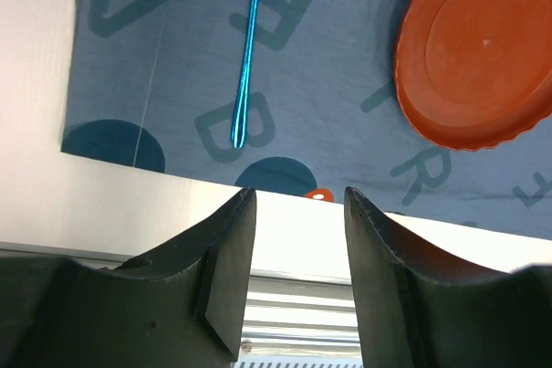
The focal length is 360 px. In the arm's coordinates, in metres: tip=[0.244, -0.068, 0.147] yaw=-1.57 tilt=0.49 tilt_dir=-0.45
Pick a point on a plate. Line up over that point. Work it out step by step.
Plate: pixel (493, 39)
Spot straight below the gripper: (261, 103)
Gap right in the image ≈ 0.182 m
Gap up in the image ≈ 0.040 m
Image right, in the arm's axes = (cos(yaw), sin(yaw)) = (cos(-1.57), sin(-1.57)) = (0.001, -1.000)
Image up, in the arm's axes = (-sin(yaw), cos(yaw)) = (1.000, 0.001)
Move = gap right × image right + gap up × image up = 0.182 × (0.001, -1.000) + 0.040 × (1.000, 0.001) = (0.040, -0.182) m
Target = tip + move = (0.244, -0.068) + (0.040, -0.182) = (0.284, -0.250) m
Length of the move = √(0.040² + (-0.182)²) = 0.186 m
Lined up before moving (within 0.02 m)? 0.186 ≥ 0.02, so no
